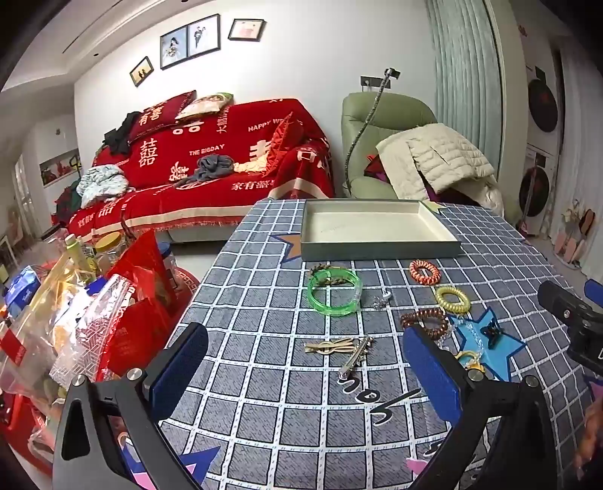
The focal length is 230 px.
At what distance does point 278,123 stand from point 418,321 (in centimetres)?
164.5

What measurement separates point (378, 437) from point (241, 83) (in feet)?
7.285

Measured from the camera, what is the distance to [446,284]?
30.8 centimetres

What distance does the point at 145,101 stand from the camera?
5.069 feet

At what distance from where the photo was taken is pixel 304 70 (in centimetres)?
144.5

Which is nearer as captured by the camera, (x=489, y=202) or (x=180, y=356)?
(x=180, y=356)

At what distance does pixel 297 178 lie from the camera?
103.4cm

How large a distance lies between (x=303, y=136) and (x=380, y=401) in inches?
63.73

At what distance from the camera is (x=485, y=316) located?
9.53 inches

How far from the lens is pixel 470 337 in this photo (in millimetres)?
221

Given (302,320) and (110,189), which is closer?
(302,320)

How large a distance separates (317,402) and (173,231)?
142.7cm

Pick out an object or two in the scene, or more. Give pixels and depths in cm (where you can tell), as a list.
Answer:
- green bangle [333, 292]
- red sofa [211, 165]: 132.9 cm
- shallow grey tray [380, 250]: 36.1 cm

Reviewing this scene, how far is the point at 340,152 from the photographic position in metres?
1.768

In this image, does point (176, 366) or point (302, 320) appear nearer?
point (176, 366)

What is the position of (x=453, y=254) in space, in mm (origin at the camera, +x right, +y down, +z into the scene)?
(269, -6, 360)

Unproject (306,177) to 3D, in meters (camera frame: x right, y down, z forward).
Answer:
(0.011, -0.373, 1.041)

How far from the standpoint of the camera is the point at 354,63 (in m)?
1.376
